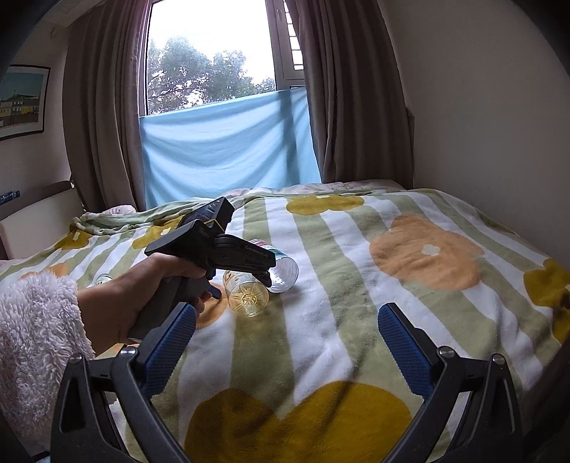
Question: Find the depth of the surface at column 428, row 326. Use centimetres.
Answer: 23.1 centimetres

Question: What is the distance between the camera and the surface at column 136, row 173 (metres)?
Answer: 1.013 metres

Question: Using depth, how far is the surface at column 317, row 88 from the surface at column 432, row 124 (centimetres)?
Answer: 62.0 centimetres

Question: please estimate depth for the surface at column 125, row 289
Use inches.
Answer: 5.9 inches

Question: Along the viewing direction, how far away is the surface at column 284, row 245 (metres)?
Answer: 0.495 metres

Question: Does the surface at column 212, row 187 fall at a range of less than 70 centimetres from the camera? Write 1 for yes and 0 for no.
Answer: 0

